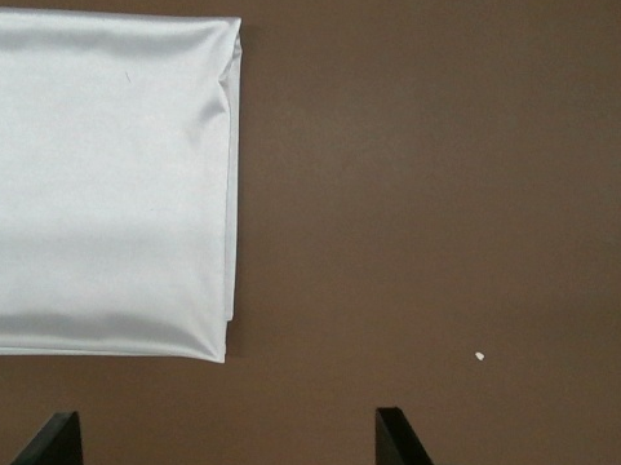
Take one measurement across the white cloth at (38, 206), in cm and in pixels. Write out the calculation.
Actual span ≈ 34.5 cm
Opposite edges: (35, 353), (44, 12)
Apparent span = √((44 − 35)² + (353 − 12)²) = 341 px
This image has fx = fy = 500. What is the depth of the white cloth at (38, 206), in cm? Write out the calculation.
Distance from the camera = focal length × actual span / apparent span = 500 × 34.5 / 341 = 50.6 cm
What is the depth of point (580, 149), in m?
0.535
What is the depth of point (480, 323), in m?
0.548
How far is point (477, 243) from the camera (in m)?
0.540
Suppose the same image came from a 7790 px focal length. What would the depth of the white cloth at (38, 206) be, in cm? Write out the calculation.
Distance from the camera = focal length × actual span / apparent span = 7790 × 34.5 / 341 = 788.1 cm
